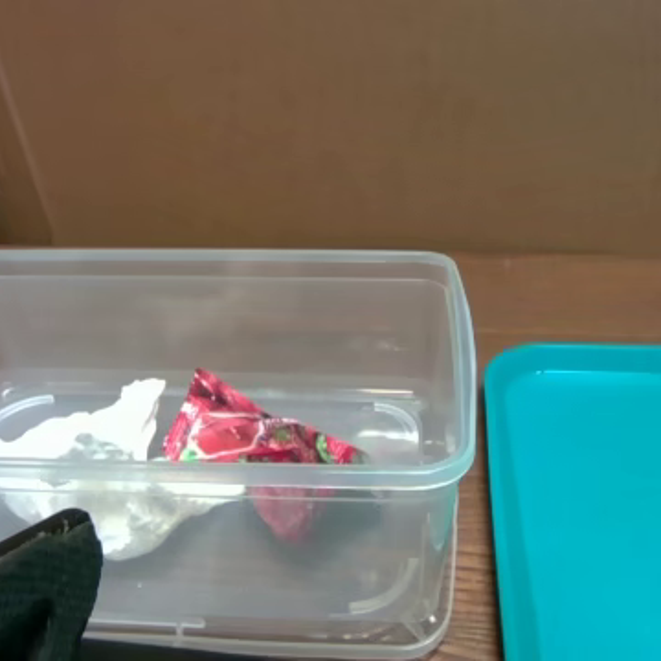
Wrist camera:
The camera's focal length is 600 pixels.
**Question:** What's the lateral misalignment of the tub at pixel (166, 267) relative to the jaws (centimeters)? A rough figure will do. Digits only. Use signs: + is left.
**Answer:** +13

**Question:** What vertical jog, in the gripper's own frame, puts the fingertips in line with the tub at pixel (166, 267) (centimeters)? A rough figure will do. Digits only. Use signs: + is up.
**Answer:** -5

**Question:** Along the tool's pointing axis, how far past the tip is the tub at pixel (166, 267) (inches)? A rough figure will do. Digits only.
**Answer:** 11

